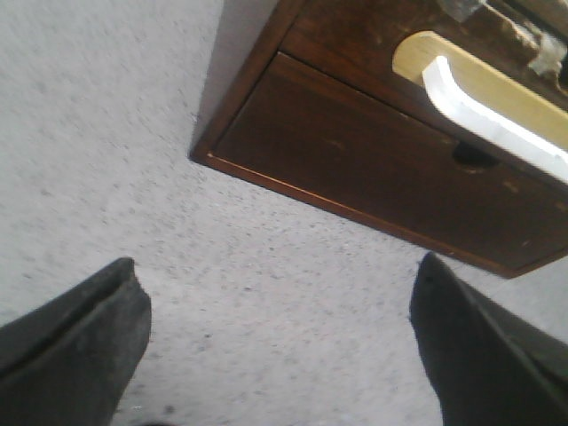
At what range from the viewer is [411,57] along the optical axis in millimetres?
237

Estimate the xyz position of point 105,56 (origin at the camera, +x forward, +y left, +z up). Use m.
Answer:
(0.330, 0.135, 0.103)

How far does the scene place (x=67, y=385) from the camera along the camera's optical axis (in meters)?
0.075

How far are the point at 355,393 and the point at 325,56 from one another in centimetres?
21.3

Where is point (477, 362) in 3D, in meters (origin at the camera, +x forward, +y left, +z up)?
(0.083, -0.036, -0.032)

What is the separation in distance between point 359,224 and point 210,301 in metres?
0.156

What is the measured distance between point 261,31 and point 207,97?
106 mm

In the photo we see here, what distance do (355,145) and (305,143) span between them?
34mm

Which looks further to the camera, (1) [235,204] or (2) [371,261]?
(2) [371,261]

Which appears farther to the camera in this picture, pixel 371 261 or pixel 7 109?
pixel 371 261

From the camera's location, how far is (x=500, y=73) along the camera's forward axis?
0.798 ft

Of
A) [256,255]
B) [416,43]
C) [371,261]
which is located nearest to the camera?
[416,43]

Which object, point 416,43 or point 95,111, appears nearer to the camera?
point 416,43

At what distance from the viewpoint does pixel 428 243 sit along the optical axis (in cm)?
39.1

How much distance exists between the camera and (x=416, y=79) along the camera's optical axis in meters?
0.248

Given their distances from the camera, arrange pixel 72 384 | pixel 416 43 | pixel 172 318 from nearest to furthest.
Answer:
pixel 72 384, pixel 416 43, pixel 172 318

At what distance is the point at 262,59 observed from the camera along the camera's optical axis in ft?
0.808

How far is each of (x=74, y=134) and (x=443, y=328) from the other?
26.1 centimetres

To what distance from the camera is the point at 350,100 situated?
0.871 ft

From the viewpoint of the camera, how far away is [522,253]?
0.396m

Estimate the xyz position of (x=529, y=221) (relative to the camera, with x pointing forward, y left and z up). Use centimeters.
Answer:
(35.5, -19.8, -2.3)

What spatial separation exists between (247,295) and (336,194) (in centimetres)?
11.0

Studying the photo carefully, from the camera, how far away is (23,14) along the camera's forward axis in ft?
1.031
